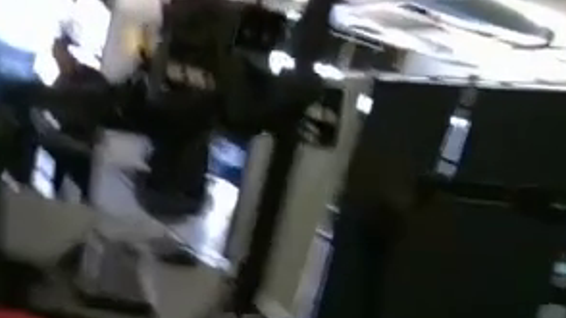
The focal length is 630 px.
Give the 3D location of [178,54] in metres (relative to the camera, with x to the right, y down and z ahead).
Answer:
(-0.089, -0.086, 0.524)

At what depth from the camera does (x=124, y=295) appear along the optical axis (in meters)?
1.21

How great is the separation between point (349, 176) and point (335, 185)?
15.1 cm

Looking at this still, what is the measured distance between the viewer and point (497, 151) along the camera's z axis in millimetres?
3035

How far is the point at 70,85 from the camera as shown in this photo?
662 mm

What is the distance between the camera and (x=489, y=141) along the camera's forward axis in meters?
3.09

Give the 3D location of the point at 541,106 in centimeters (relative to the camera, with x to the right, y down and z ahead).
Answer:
(106.7, -20.7, 284.8)

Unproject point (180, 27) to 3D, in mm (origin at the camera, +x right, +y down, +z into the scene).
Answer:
(-91, -112, 545)

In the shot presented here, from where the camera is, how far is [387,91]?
4028 millimetres

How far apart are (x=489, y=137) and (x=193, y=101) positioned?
9.086 ft

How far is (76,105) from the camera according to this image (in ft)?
2.14

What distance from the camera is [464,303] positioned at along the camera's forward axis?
10.094ft

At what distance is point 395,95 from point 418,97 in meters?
0.26

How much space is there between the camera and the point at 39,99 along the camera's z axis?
682 millimetres

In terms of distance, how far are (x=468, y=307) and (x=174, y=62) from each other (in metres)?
2.83

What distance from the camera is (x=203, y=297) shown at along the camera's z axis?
140.7 cm

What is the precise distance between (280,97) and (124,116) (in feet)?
0.61

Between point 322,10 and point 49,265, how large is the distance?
765 millimetres
